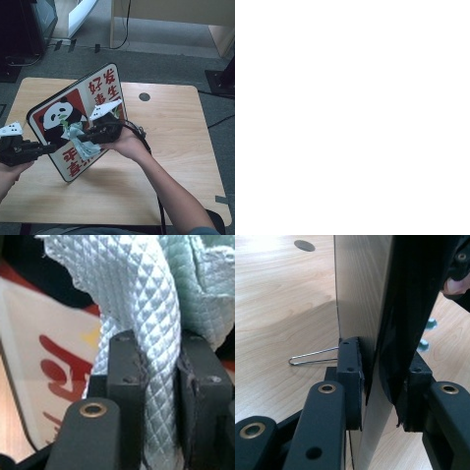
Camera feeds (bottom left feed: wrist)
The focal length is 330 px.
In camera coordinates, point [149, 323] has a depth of eighty-six millimetres.
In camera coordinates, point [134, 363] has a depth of eighty-four millimetres.
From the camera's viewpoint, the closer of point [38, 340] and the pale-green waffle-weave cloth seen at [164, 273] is the pale-green waffle-weave cloth seen at [164, 273].
